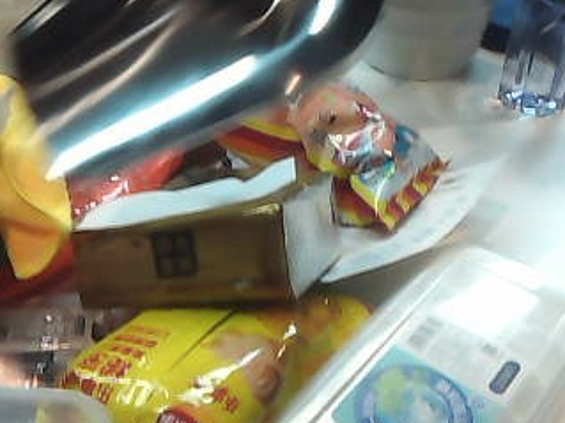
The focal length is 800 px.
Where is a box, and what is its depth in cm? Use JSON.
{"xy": [227, 239], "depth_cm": 43.8}
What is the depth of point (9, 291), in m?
0.491
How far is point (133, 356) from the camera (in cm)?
40.7
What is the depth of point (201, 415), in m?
0.381
